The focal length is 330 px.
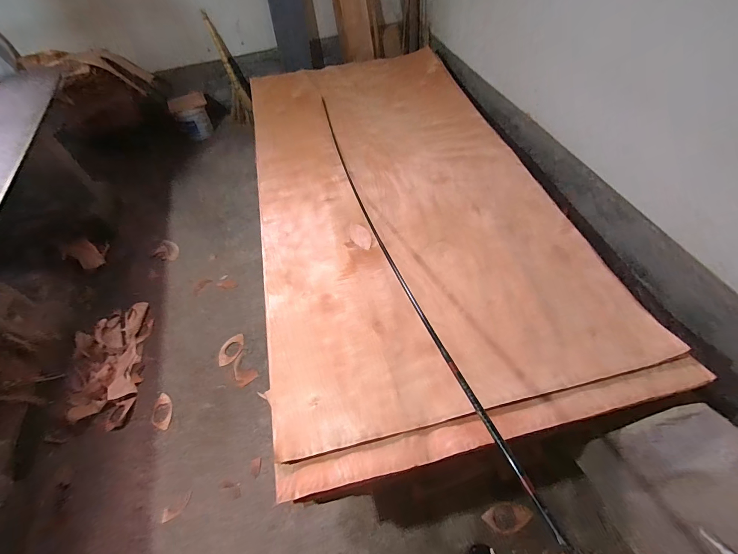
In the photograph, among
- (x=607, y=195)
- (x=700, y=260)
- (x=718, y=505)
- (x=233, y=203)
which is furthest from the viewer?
(x=233, y=203)

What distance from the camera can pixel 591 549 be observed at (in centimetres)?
107.4

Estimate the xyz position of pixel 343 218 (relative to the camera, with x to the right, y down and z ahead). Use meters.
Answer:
(-0.119, -0.275, 1.560)

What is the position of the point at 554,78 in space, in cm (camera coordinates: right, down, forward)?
(101.6, -108.7, 181.5)

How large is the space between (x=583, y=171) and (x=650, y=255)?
0.513m

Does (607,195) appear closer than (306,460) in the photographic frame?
No

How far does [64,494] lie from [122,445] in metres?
0.234

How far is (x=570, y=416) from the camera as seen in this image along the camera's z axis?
0.979 meters

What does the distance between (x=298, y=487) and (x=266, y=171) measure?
4.859 ft

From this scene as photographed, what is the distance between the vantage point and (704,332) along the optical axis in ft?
3.917

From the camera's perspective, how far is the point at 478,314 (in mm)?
1171

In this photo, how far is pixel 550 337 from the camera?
1.102m

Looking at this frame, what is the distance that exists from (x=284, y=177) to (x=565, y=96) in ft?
5.042

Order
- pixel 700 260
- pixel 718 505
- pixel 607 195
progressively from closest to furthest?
pixel 718 505, pixel 700 260, pixel 607 195

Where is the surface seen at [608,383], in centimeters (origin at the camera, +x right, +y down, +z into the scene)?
(73.8, 32.7, 102.2)

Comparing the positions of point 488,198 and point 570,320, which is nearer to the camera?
point 570,320

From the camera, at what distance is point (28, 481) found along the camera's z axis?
1231 millimetres

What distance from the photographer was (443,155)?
1.732 meters

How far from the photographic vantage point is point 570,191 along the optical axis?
1741mm

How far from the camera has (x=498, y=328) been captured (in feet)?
3.696

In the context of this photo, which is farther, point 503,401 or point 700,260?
point 700,260

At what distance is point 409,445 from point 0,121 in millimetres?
2184

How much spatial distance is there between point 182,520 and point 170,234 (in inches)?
62.16
